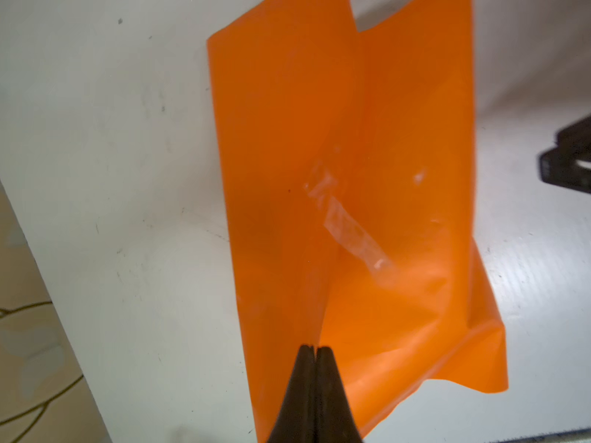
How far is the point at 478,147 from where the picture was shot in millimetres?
191

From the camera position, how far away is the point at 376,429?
25.2cm

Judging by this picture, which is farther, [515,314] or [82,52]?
[82,52]

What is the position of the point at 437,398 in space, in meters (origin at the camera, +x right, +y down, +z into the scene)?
(0.138, 0.160, 0.228)

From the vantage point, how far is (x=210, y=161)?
0.942 ft

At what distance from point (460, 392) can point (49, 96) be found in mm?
601

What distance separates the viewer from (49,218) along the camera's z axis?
40.2cm

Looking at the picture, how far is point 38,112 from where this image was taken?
381 millimetres

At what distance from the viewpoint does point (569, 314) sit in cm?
18.2

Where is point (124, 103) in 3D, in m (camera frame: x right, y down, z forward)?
(-0.209, -0.136, 0.323)

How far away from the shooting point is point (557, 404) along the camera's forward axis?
0.632 ft

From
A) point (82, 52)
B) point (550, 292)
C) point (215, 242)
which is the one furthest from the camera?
point (82, 52)

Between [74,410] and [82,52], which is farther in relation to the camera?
[74,410]

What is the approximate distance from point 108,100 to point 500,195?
445mm

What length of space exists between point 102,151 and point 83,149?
3.6 centimetres

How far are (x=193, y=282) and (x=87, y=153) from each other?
0.222m

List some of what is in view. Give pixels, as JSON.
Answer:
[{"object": "paper", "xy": [385, 114]}]

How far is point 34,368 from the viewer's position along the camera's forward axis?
414 mm
